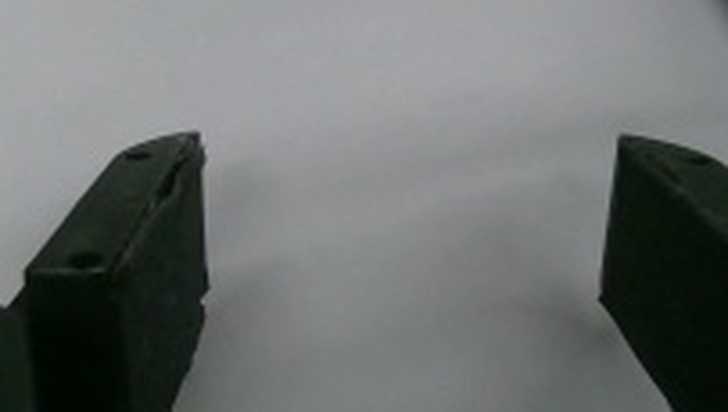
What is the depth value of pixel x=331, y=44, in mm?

about 135 millimeters

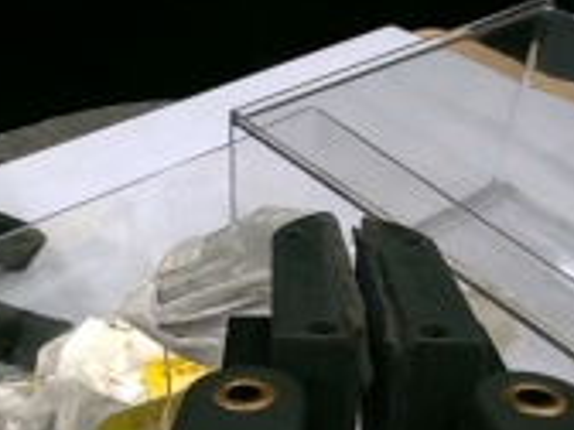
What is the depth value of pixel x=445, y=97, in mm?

about 334 millimeters

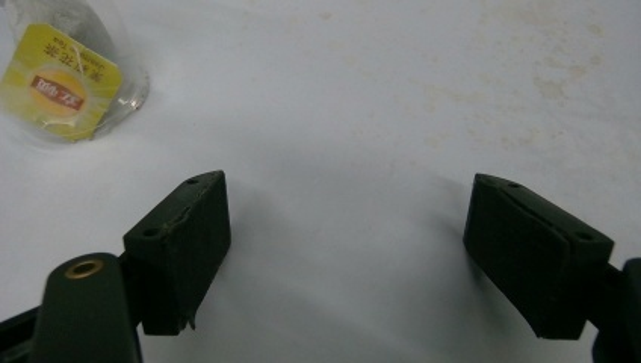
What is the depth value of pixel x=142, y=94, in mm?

about 128 millimeters

